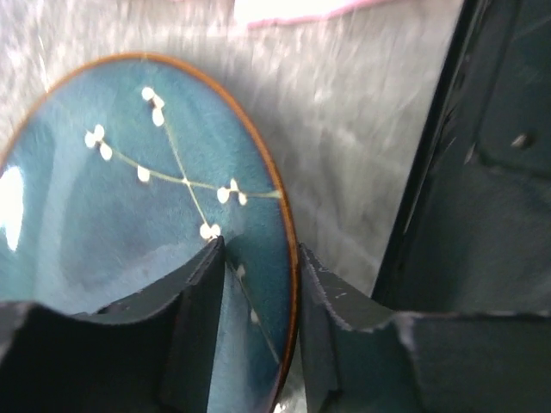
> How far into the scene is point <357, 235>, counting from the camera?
14.8 centimetres
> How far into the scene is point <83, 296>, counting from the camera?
19.6 centimetres
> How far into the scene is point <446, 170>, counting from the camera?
13.5 centimetres
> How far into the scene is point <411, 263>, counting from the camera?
13.9 centimetres
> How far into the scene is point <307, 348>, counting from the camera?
9.8 centimetres
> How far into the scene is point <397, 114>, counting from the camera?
14.5 centimetres
